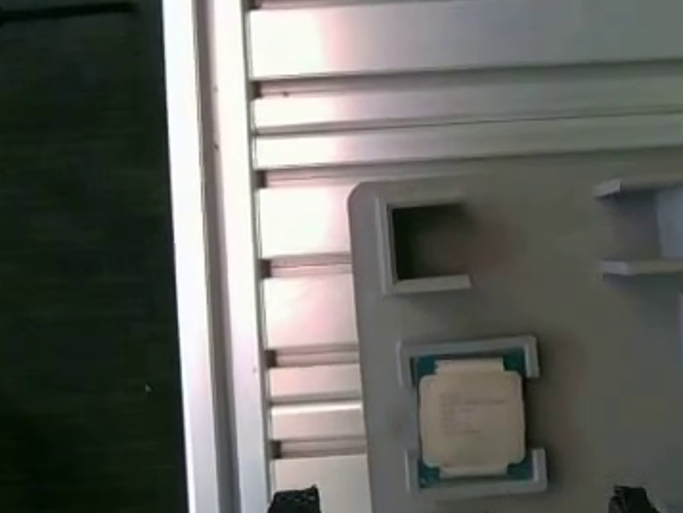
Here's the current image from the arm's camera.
what depth is the cpu located at <475, 420> at about 12.4 in
how far away is the surface at <243, 272> from the camera in this shot about 13.5 in
quick check: the surface at <92, 422> or the surface at <425, 335> closer to cam? the surface at <425, 335>
Which one's nearer, the surface at <511, 477> or the surface at <178, 456>? the surface at <511, 477>
Estimate the camera's range to the surface at <356, 307>. about 13.1 in
Next, the distance between the surface at <356, 307> and the cpu located at <475, 420>. about 2.7 in
How far into the scene is the surface at <144, 223>, counting from the camera? about 47.9 in
Estimate how far the surface at <511, 477> lies from the surface at <144, 223> in the physical scene. about 38.8 in
